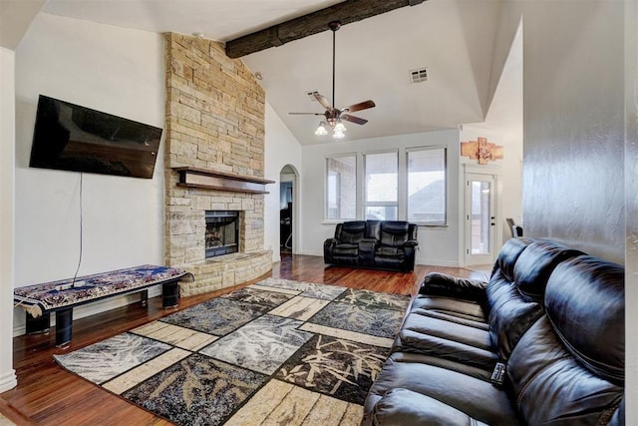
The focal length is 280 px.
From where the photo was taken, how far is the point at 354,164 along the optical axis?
22.3 feet

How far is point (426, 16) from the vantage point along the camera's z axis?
3795mm

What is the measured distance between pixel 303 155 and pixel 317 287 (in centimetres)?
408

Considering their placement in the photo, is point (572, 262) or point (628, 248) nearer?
point (628, 248)

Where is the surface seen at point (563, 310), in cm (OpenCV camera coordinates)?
(96, 38, 111)

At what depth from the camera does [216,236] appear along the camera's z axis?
16.0 ft

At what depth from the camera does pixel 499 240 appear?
240 inches

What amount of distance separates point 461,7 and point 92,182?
4.82 m

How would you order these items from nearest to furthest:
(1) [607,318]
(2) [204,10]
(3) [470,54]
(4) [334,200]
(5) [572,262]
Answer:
(1) [607,318] < (5) [572,262] < (2) [204,10] < (3) [470,54] < (4) [334,200]

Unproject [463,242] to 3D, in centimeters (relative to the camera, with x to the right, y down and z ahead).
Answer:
(293, 61, 577)

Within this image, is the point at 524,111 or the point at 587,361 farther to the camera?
the point at 524,111

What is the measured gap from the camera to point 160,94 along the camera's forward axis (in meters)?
3.79

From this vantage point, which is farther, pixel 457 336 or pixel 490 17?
pixel 490 17

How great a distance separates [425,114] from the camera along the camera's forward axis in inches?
217

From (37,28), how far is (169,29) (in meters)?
1.43

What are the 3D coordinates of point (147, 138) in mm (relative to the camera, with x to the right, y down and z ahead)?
(-2108, -916, 3480)

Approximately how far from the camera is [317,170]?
7.10 metres

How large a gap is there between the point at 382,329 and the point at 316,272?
251cm

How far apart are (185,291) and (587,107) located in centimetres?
417

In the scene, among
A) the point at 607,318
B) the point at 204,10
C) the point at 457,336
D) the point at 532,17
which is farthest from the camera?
the point at 204,10

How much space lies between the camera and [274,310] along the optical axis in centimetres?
319

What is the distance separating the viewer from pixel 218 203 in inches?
179

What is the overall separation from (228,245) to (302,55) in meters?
3.49
